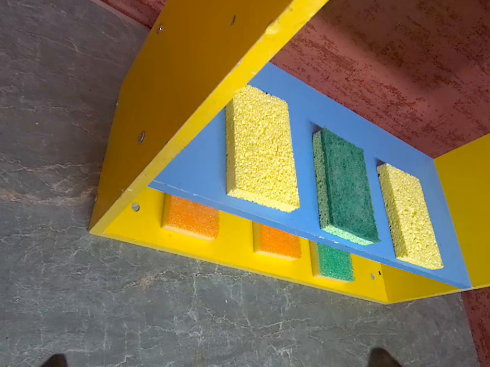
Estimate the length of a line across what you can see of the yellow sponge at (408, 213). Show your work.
Actual size ≈ 12.0 cm
Endpoints: (398, 169), (420, 265)
Size in pixels = sqrt((420 - 398)^2 + (265 - 169)^2) = 98 px
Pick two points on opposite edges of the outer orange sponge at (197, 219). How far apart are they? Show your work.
Actual size ≈ 7.2 cm
Endpoints: (163, 211), (219, 225)
Size in pixels = sqrt((219 - 163)^2 + (225 - 211)^2) = 58 px
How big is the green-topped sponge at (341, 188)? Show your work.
Actual size ≈ 12.0 cm
Endpoints: (332, 132), (351, 241)
Size in pixels = sqrt((351 - 332)^2 + (241 - 132)^2) = 111 px
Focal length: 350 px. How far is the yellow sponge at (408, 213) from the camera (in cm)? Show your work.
Distance = focal length * actual size / size in pixels = 350 * 12.0 / 98 = 42.9 cm
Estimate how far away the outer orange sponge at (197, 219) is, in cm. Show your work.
Distance = focal length * actual size / size in pixels = 350 * 7.2 / 58 = 43.4 cm
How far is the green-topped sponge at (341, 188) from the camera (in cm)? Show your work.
Distance = focal length * actual size / size in pixels = 350 * 12.0 / 111 = 37.8 cm
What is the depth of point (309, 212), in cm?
36.8
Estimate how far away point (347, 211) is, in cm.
37.2
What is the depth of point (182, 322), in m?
0.397
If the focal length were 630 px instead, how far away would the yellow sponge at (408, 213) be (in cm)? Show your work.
Distance = focal length * actual size / size in pixels = 630 * 12.0 / 98 = 77.1 cm
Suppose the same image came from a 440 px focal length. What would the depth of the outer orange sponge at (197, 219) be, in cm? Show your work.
Distance = focal length * actual size / size in pixels = 440 * 7.2 / 58 = 54.6 cm
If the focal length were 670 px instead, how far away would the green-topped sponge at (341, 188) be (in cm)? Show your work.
Distance = focal length * actual size / size in pixels = 670 * 12.0 / 111 = 72.4 cm
